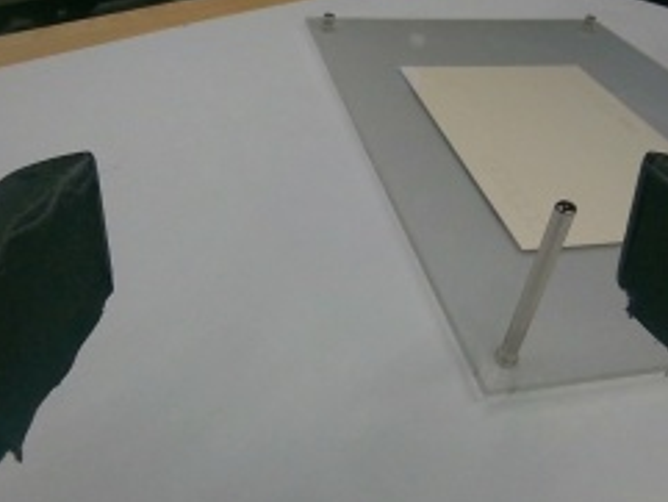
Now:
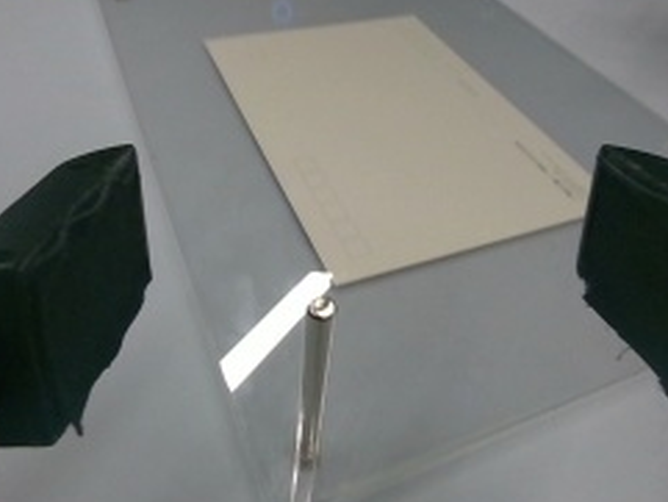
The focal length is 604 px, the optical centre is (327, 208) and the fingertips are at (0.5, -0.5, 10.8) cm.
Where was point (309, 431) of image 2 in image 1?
[516, 337]
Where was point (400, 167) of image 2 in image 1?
[572, 176]
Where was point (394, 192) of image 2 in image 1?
[568, 193]
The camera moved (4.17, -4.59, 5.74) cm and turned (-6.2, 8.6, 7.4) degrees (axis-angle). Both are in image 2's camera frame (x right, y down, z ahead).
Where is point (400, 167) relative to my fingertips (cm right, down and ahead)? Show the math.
Same point in image 1: (572, 176)
Lens distortion: small
Corrected for the turn = (572, 176) rotated by (6.2, -8.6, -7.4) degrees = (465, 88)
Shift in y = 88 - 167 = -79 px
Pixels from centre = 88 - 208 = -120 px
Depth = (focal length * move down - pixels from centre * move ahead) / shift = (604 * (-4.59) - (-120) * 5.74) / (-79) = (-2772.36 - (-688.8)) / (-79) = -2083.56 / (-79) = 26.4 cm
Right of the camera = (x - centre x) * depth / focal length = (400 - 327) * 26.4 / 604 = 3.2 cm
Down from the camera = (y - centre y) * depth / focal length = (167 - 208) * 26.4 / 604 = -1.8 cm
From the fingertips = (right, down, depth) - fingertips = (3.2, -1.8, 26.4) - (0.5, -0.5, 10.8) = (2.7, -1.3, 15.6) cm
Between the fingers? no
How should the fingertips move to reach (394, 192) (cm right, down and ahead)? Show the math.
Same point in image 1: (568, 193)
Lens distortion: small
Corrected for the turn = (568, 193) rotated by (6.2, -8.6, -7.4) degrees = (462, 105)
Shift in y = 105 - 192 = -87 px
Pixels from centre = 105 - 208 = -103 px
Depth = (focal length * move down - pixels from centre * move ahead) / shift = (604 * (-4.59) - (-103) * 5.74) / (-87) = (-2772.36 - (-591.22)) / (-87) = -2181.14 / (-87) = 25.1 cm
Right of the camera = (x - centre x) * depth / focal length = (394 - 327) * 25.1 / 604 = 2.8 cm
Down from the camera = (y - centre y) * depth / focal length = (192 - 208) * 25.1 / 604 = -0.7 cm
From the fingertips = (right, down, depth) - fingertips = (2.8, -0.7, 25.1) - (0.5, -0.5, 10.8) = (2.3, -0.2, 14.3) cm
Between the fingers? no
